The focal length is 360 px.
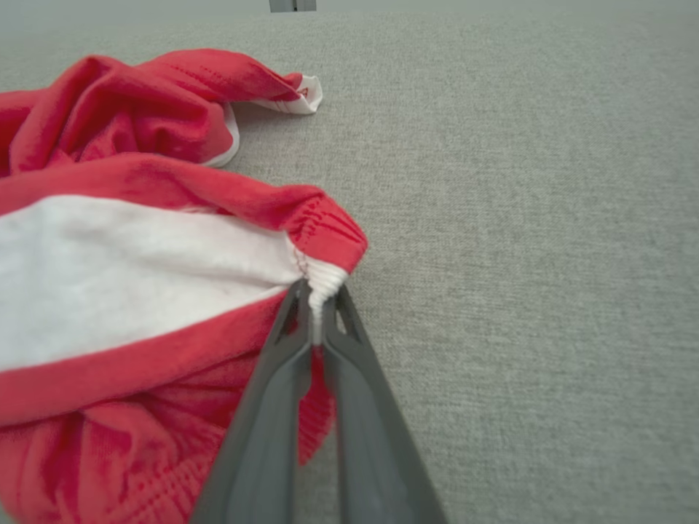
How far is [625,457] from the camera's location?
104 millimetres

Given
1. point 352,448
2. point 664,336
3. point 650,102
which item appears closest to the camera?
point 352,448

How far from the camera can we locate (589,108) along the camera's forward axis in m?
0.19

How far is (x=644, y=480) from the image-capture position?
10.2 centimetres

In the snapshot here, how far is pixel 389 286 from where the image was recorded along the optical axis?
0.13 meters

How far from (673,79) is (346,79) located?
18.4 centimetres

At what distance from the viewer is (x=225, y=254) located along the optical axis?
0.09 metres

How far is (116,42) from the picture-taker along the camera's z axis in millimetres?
256

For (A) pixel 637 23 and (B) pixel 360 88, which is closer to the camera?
(B) pixel 360 88

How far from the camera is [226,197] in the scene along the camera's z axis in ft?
0.31

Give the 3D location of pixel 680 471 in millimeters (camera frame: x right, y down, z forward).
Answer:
(89, 57, 103)

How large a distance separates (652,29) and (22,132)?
37.2 cm

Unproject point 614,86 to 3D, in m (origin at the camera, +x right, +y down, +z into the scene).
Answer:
(0.142, -0.094, 0.206)

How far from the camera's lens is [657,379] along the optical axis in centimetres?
11.6

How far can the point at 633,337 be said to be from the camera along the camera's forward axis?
12.3 centimetres

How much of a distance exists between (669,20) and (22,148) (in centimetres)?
40.4

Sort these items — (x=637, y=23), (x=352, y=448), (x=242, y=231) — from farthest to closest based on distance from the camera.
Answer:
(x=637, y=23) > (x=242, y=231) > (x=352, y=448)

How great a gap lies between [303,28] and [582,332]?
262 millimetres

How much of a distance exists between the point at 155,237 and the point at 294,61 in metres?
0.18

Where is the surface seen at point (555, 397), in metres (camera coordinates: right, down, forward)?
(0.060, 0.040, 0.112)

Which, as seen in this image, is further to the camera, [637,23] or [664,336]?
[637,23]

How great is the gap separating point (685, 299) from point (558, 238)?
4.3 cm
